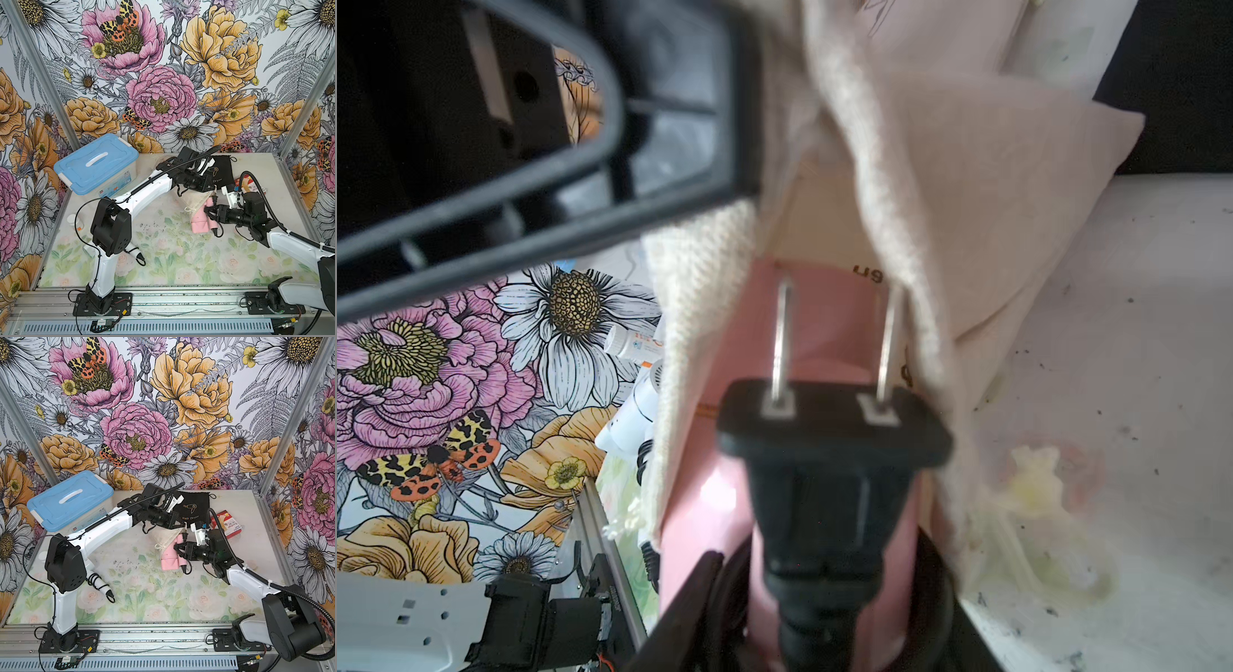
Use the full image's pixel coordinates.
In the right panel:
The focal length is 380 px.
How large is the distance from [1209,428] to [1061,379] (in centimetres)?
5.3

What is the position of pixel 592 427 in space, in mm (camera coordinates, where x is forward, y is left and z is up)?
(684, 337, -153)

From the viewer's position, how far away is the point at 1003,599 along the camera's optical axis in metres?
0.165

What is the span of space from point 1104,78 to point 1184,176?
0.243ft

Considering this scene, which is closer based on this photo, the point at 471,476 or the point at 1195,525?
the point at 1195,525

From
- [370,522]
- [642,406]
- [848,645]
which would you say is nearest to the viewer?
[848,645]

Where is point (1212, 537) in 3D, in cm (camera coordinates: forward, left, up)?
(12.4, -15.6, -6.8)

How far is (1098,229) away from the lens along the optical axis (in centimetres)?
18.8

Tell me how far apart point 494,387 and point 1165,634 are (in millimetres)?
755

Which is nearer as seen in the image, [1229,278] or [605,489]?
[1229,278]

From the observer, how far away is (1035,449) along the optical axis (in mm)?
176

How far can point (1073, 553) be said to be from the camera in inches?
5.97

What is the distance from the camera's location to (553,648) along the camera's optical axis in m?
0.377

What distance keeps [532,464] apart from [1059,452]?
28.86 inches

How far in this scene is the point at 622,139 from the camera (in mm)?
44

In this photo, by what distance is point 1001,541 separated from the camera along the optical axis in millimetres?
174

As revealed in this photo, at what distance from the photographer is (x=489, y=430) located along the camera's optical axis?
606 millimetres
